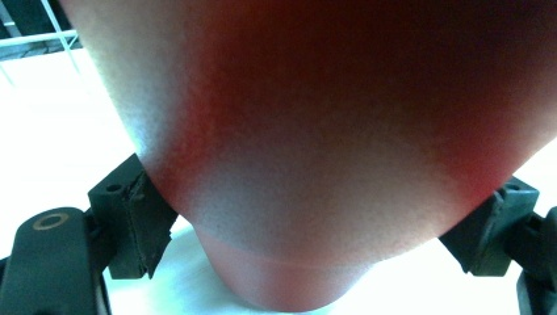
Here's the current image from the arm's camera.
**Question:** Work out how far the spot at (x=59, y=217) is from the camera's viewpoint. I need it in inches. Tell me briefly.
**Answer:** Somewhere near 2.6 inches.

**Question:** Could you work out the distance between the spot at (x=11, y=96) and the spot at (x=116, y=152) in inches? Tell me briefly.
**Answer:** Around 4.8 inches, point to point.

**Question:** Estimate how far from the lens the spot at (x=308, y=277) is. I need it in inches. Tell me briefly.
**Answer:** Looks like 3.1 inches.

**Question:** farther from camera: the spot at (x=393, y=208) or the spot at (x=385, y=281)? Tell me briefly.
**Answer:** The spot at (x=385, y=281), I'd say.

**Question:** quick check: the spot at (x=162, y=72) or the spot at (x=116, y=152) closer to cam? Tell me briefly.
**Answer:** The spot at (x=162, y=72), it seems.

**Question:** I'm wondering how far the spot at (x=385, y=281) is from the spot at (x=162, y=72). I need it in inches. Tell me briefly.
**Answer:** Approximately 5.0 inches.

